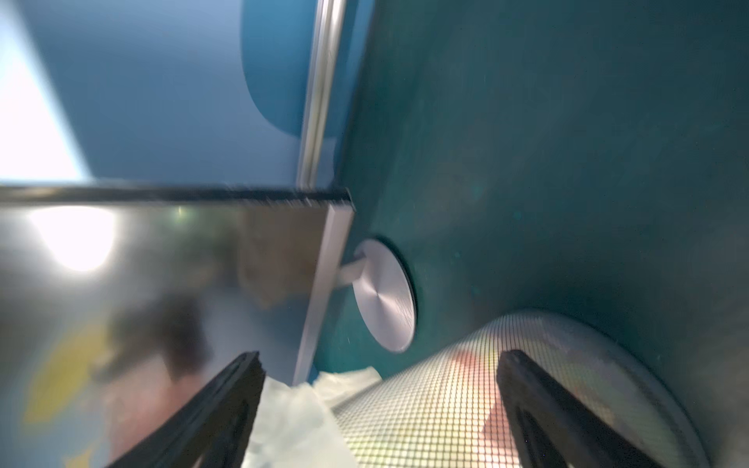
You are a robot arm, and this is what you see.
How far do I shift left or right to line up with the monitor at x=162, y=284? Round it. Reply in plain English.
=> Maybe 14 cm left.
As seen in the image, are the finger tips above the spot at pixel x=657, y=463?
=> Yes.
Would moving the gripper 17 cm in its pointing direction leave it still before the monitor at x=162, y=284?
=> no
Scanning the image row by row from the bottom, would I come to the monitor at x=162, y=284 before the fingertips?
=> No.
